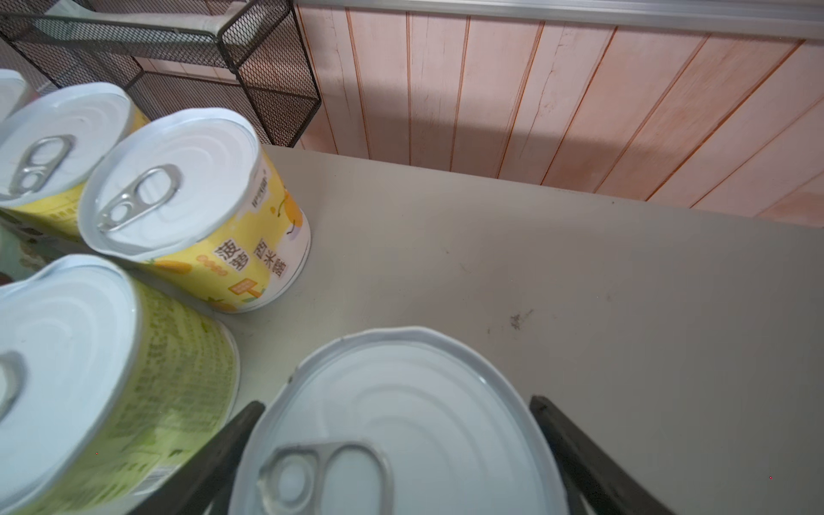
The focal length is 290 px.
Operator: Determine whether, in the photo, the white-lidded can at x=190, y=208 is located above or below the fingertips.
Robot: above
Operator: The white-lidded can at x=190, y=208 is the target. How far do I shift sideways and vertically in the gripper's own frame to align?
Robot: left: 77 millimeters and up: 51 millimeters
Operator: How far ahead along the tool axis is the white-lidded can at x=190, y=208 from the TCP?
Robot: 47 millimeters
